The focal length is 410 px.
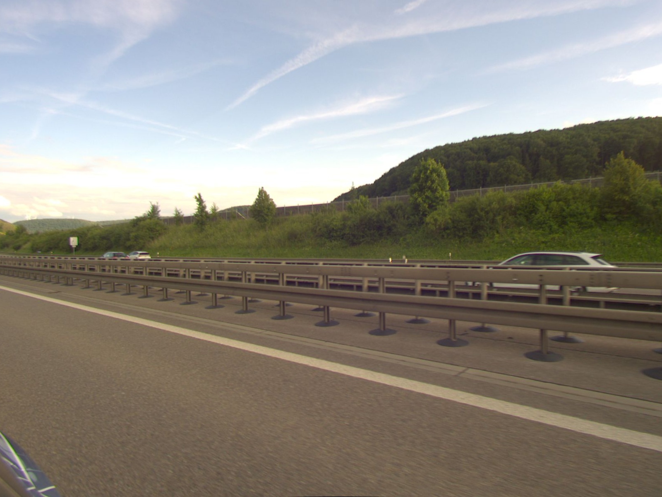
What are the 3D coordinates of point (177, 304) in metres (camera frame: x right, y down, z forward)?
(-4.29, 1.51, 11.64)

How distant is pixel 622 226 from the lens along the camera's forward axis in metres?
32.7

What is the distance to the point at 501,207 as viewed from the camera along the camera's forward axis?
37506 millimetres

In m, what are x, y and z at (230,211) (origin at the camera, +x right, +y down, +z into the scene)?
(-15.80, -5.66, 65.23)

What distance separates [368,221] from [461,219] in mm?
10241

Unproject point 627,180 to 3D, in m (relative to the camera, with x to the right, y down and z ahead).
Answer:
(23.73, -5.29, 32.52)

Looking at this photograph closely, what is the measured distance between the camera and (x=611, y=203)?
3315 centimetres

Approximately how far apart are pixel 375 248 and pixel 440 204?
8067mm

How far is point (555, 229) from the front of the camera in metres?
34.6

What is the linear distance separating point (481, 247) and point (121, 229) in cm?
6950

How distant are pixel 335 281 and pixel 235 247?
159 feet

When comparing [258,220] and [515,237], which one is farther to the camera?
[258,220]

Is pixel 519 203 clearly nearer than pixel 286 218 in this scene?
Yes

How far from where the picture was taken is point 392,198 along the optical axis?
51.1m

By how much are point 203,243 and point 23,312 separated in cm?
5192

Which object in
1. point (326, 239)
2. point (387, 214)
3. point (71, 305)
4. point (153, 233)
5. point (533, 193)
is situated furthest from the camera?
point (153, 233)

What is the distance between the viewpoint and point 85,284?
62.4 ft

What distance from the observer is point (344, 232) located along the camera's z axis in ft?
150

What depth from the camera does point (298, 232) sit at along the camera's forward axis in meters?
51.1

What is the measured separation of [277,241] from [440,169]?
22285 millimetres

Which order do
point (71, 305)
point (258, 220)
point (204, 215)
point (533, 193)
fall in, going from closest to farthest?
point (71, 305), point (533, 193), point (258, 220), point (204, 215)

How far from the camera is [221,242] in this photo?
59668 mm

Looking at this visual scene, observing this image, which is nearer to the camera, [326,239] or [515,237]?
[515,237]
